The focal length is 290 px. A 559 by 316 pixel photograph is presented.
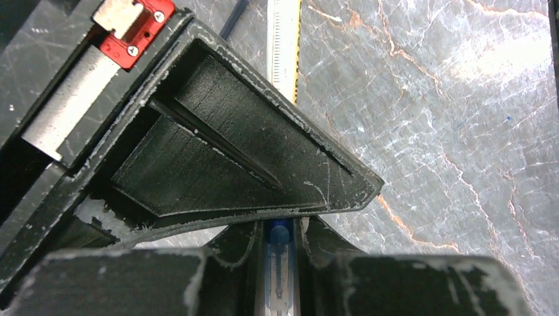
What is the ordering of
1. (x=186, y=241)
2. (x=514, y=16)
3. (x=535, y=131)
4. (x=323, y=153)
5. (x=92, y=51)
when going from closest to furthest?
(x=92, y=51) → (x=323, y=153) → (x=514, y=16) → (x=535, y=131) → (x=186, y=241)

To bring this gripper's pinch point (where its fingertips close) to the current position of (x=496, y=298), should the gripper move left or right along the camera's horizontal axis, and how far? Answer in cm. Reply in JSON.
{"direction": "right", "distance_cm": 2.5}

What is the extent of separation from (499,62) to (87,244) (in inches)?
12.00

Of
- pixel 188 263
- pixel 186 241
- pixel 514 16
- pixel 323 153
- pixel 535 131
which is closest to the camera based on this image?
pixel 188 263

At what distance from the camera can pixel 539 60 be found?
228 mm

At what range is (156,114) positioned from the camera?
0.263ft

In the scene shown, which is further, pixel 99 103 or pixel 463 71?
pixel 463 71

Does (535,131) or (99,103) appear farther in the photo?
(535,131)

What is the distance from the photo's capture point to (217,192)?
96mm

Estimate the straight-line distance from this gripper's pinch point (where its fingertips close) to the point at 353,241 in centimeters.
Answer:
25.1

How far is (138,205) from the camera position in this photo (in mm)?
92

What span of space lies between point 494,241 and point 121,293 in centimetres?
37.5

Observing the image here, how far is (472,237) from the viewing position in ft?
1.019

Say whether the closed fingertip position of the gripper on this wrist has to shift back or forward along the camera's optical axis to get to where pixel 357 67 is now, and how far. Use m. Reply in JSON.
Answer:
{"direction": "forward", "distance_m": 0.127}

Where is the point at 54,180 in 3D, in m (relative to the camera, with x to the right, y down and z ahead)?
(-0.059, 0.006, 0.072)

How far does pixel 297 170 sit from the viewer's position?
9.9 centimetres

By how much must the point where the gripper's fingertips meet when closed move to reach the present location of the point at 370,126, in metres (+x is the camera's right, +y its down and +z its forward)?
(0.092, -0.053, 0.147)

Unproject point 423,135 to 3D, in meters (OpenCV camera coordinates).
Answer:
(0.139, -0.024, 0.282)

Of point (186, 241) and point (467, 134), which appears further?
point (186, 241)

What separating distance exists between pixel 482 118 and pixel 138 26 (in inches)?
11.45

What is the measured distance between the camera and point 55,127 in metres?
0.066

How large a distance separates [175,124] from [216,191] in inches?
1.03

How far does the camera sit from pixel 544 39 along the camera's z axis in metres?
0.222

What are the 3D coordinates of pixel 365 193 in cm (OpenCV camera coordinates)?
(3.0, 1.3, 10.5)

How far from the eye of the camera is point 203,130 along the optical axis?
0.085 meters

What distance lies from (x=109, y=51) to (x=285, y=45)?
54 mm

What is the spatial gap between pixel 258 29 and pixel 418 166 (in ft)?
0.718
